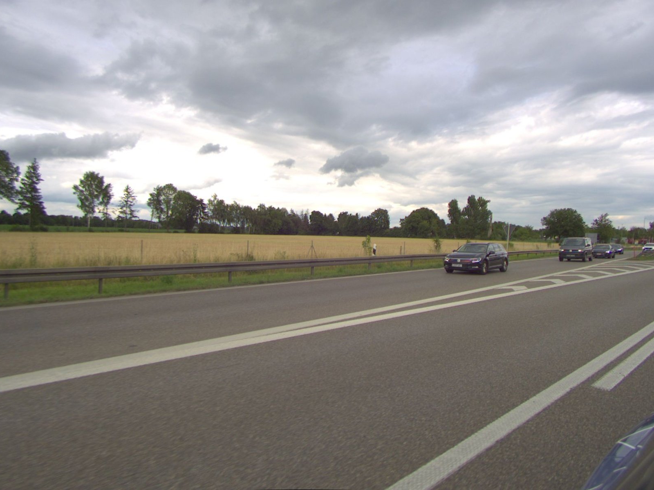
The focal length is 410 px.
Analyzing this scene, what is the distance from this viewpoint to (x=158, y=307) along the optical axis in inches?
328

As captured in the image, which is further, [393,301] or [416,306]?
[393,301]

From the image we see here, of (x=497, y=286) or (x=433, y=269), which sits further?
(x=433, y=269)

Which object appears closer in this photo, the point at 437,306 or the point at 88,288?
the point at 437,306

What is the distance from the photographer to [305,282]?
13.7 metres

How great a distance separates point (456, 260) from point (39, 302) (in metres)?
16.0

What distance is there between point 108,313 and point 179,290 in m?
3.50

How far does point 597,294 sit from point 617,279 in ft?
20.3

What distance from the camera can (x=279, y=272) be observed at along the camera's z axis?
17.2m

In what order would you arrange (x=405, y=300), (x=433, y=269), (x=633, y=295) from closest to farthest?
1. (x=405, y=300)
2. (x=633, y=295)
3. (x=433, y=269)

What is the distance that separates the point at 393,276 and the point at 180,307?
9.81 metres

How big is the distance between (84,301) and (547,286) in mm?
13389

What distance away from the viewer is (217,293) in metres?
10.6

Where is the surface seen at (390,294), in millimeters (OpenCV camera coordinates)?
(1713, 1278, 11148)

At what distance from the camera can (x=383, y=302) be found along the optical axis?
31.3 feet

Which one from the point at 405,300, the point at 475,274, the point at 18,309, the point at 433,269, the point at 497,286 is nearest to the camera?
the point at 18,309

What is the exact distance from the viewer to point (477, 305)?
9582 millimetres

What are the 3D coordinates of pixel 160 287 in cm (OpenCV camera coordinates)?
(-466, 114, 1108)

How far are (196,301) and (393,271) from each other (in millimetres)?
11290

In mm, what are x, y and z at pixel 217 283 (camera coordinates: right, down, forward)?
(-3374, 1148, 12292)

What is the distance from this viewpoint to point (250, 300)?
9543mm

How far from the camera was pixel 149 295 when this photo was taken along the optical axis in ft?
33.1

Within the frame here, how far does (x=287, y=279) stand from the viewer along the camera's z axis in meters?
14.4
